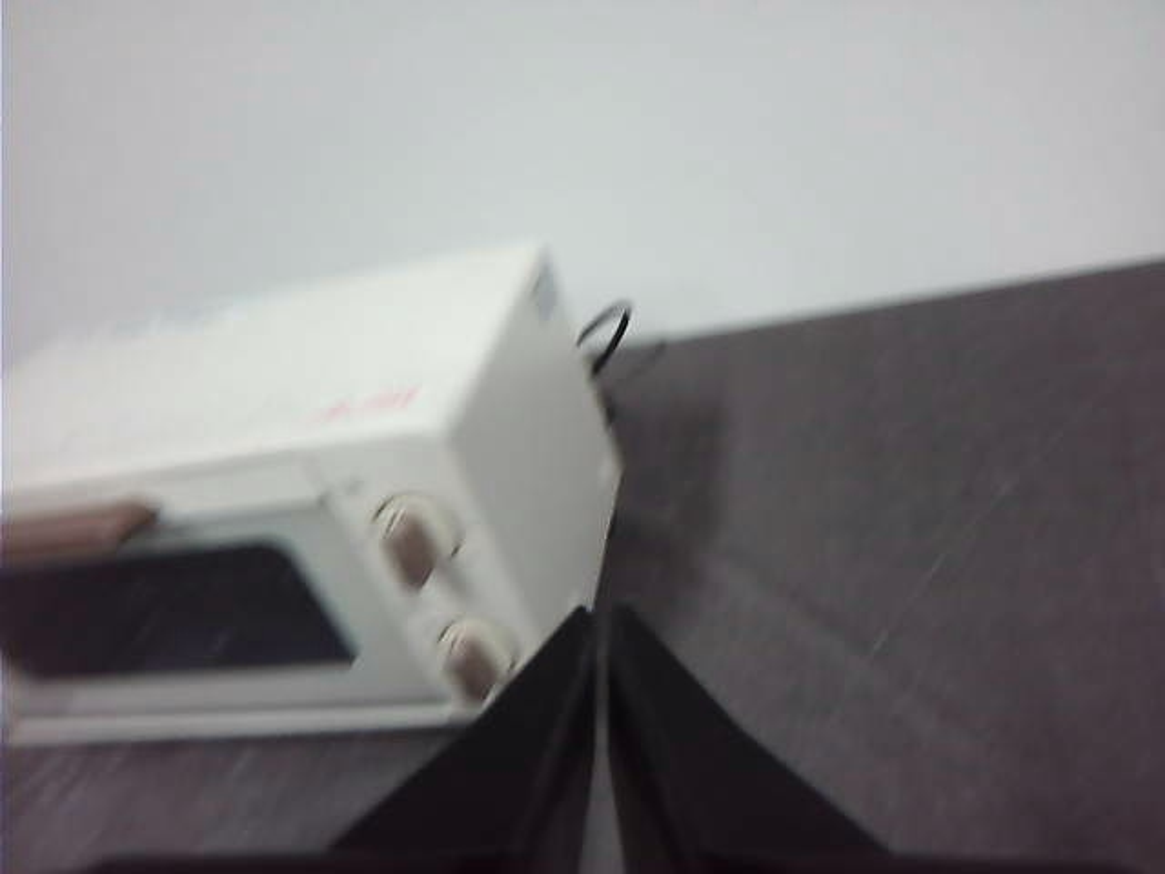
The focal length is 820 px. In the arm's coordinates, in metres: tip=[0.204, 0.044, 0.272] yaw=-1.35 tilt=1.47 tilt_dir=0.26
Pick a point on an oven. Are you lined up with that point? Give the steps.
Oven: pixel (312, 494)
Spot straight below the gripper: below the image
Offset right in the image ~ -0.140 m
Offset up in the image ~ 0.192 m
Image right, in the arm's axes = (cos(yaw), sin(yaw)) = (cos(-1.35), sin(-1.35)) = (0.219, -0.976)
Image up, in the arm's axes = (-sin(yaw), cos(yaw)) = (0.976, 0.219)
Move = offset right * image right + offset up * image up = -0.140 * (0.219, -0.976) + 0.192 * (0.976, 0.219) = (0.157, 0.179) m
Goal = tip + move = (0.204, 0.044) + (0.157, 0.179) = (0.361, 0.223) m
Length of the move = sqrt(0.157**2 + 0.179**2) = 0.238 m
Lined up (within 0.02 m)? 0.238 >= 0.02, so no
